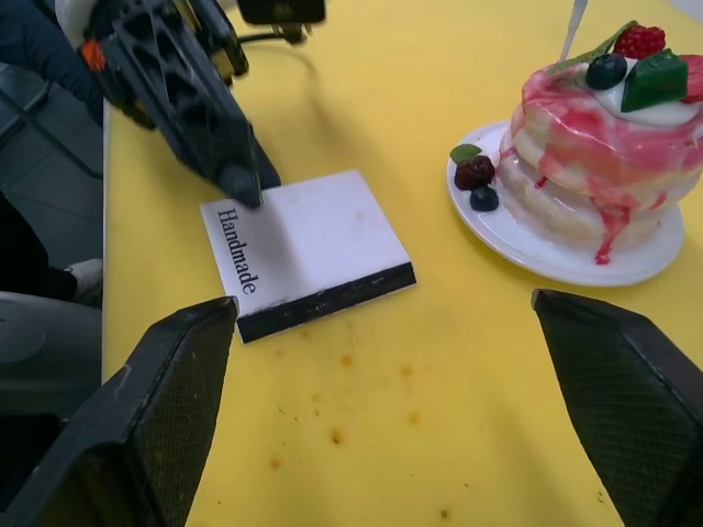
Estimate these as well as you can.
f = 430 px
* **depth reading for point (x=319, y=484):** 0.147 meters
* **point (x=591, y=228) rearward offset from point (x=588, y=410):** 0.109 meters
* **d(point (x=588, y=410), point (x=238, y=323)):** 0.134 meters
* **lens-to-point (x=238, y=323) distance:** 0.178 meters
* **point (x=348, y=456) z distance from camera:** 0.154 meters
